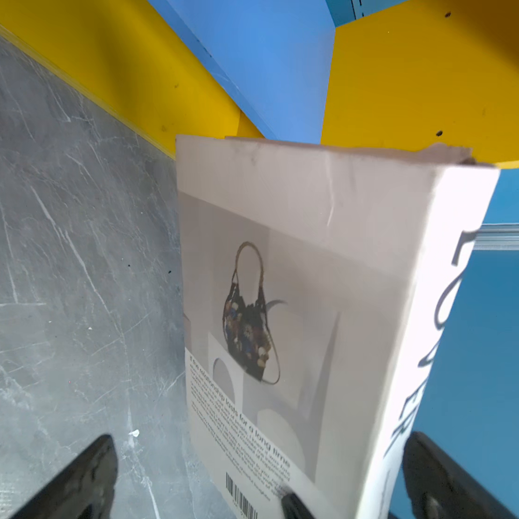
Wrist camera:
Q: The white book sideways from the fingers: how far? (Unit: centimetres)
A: Right 2.0 cm.
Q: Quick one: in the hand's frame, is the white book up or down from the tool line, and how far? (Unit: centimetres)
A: Up 5.5 cm.
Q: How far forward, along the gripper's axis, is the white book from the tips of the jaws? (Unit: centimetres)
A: 2.2 cm.
